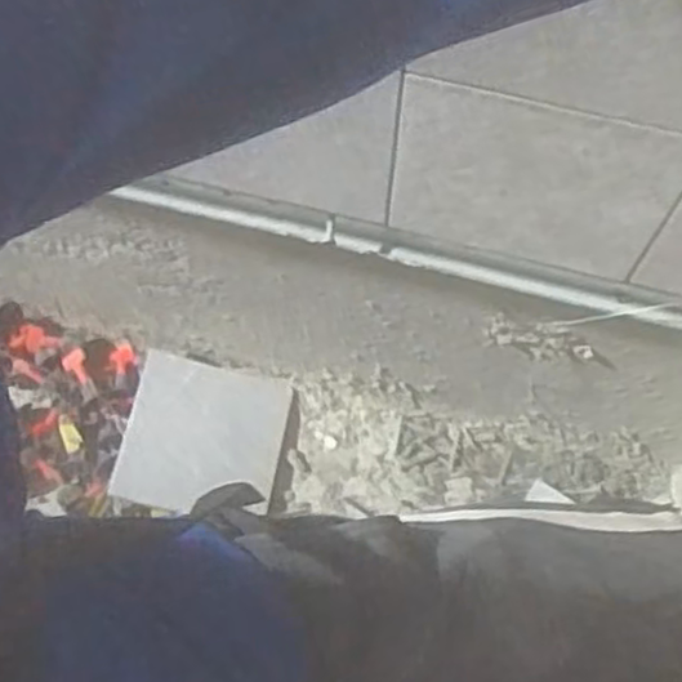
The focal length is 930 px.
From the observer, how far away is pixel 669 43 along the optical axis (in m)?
0.375

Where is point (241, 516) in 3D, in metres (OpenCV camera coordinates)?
(-0.066, 0.116, 0.616)

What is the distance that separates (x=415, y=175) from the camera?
494mm

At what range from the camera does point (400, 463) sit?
34.92 inches

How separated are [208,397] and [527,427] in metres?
0.301

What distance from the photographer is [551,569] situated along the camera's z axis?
60.0 cm

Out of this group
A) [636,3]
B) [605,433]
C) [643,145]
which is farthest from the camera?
[605,433]

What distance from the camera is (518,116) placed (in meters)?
0.432

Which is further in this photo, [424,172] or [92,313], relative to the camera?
[92,313]

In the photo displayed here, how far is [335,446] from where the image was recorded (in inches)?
35.11

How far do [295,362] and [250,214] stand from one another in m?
0.266

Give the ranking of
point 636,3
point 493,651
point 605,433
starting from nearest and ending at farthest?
point 636,3 → point 493,651 → point 605,433

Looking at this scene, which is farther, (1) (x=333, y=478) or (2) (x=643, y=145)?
(1) (x=333, y=478)

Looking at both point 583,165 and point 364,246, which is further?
point 364,246

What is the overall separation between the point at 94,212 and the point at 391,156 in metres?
0.281

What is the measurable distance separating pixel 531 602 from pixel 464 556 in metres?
0.052

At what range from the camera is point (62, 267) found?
30.56 inches

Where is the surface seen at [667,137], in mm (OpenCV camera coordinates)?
(150, -94, 422)

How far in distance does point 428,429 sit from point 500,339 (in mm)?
215

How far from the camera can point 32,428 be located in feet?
2.915

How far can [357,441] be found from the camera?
89.3 centimetres

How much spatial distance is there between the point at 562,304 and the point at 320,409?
0.350 m

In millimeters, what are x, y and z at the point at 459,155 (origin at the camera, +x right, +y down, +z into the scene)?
(60, -94, 468)
